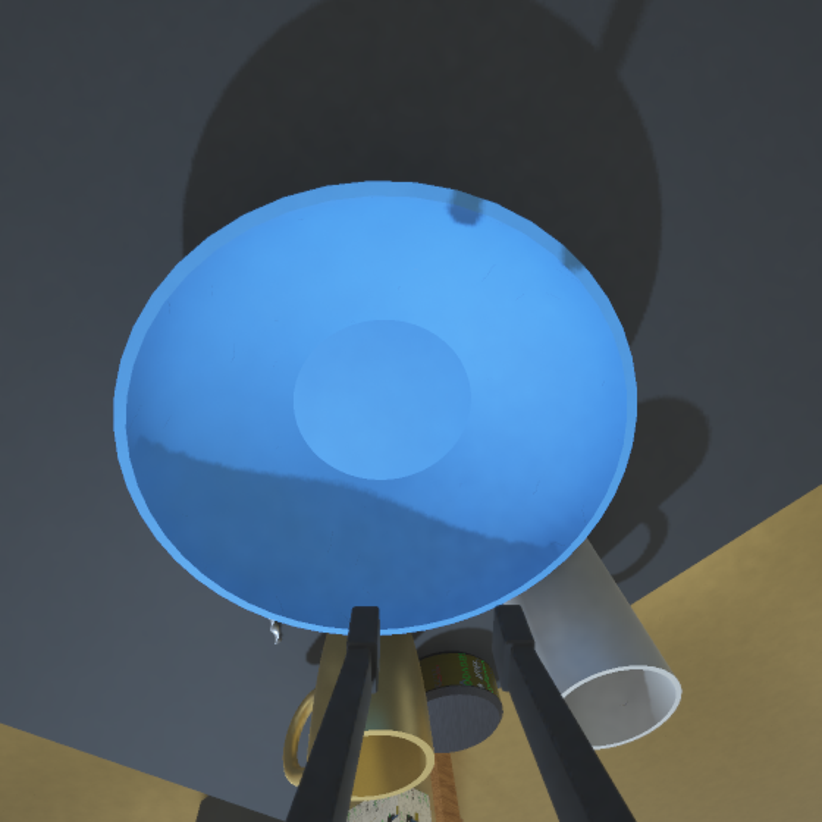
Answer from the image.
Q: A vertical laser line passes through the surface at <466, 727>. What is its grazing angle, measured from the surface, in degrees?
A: Roughly 90 degrees.
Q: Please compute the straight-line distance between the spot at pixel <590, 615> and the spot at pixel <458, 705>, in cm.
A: Roughly 15.5 cm.
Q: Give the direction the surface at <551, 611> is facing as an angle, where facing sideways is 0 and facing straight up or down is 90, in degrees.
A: Roughly 0 degrees.
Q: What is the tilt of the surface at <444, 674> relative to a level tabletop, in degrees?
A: Roughly 90 degrees.
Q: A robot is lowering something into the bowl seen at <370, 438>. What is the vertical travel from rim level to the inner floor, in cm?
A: Roughly 5.9 cm.
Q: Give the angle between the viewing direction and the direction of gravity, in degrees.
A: Roughly 27 degrees.
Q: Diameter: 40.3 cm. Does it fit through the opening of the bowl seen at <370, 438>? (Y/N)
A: N.
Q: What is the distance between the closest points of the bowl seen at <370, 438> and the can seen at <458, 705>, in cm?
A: Roughly 11.6 cm.
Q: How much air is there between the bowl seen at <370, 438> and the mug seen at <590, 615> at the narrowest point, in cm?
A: Roughly 2.8 cm.
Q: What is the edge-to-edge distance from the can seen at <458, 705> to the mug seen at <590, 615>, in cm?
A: Roughly 6.5 cm.
